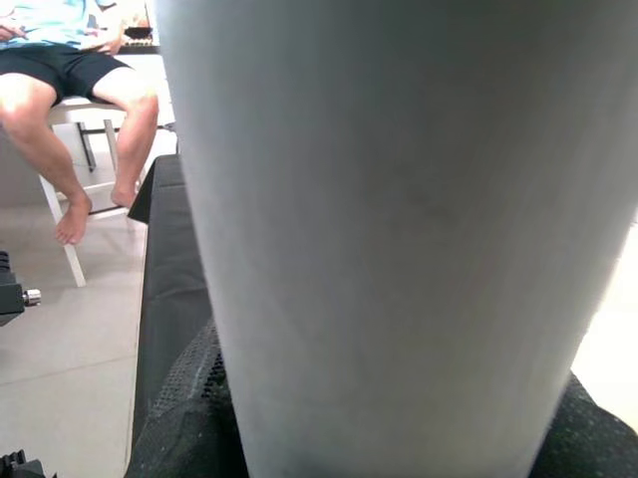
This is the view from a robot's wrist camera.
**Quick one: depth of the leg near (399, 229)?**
About 0.043 metres.

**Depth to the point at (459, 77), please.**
That's 0.039 metres.

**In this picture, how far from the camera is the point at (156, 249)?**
About 0.423 metres.

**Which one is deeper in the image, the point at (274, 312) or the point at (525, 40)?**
I'd go with the point at (274, 312).

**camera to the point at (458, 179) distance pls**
Approximately 0.041 metres.

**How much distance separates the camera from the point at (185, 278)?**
Roughly 0.382 metres.

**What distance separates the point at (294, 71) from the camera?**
About 0.040 metres.

